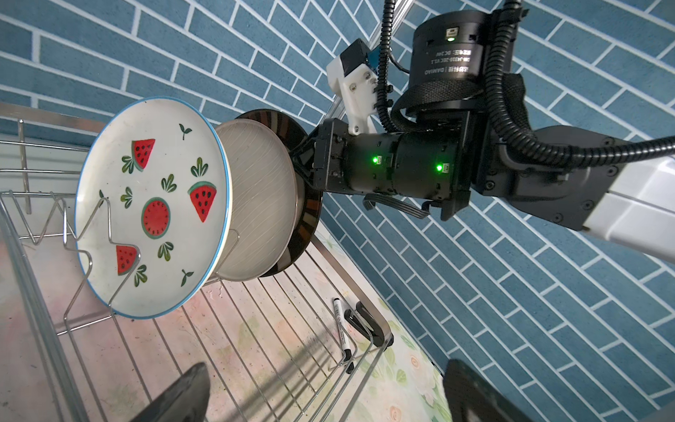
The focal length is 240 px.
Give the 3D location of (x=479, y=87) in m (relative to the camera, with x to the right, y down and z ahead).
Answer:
(0.092, -0.073, 0.167)

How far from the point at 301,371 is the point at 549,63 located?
2.286ft

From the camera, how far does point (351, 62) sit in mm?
240

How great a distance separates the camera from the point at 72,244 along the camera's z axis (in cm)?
26.9

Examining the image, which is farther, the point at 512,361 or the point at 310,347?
the point at 512,361

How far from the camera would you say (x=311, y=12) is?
20.63 inches

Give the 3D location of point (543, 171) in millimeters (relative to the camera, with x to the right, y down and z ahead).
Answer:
(117, -20, 145)

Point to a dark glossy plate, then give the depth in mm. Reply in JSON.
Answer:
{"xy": [312, 216], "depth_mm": 308}

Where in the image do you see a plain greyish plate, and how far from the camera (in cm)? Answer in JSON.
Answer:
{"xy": [263, 198], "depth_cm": 31.0}

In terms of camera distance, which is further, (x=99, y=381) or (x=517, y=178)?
(x=99, y=381)

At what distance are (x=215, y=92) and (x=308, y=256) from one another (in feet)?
1.212

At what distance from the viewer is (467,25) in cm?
16.1

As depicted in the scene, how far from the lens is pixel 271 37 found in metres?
0.498

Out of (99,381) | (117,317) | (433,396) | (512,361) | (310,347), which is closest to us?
(99,381)

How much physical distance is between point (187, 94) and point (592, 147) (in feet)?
1.822

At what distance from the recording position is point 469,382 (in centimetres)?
7.5

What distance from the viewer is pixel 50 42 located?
313mm

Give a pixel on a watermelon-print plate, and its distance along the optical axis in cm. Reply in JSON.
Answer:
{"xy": [151, 209], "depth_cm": 24.5}

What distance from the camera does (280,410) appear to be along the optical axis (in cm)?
27.6

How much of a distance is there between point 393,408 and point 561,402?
1.288 feet
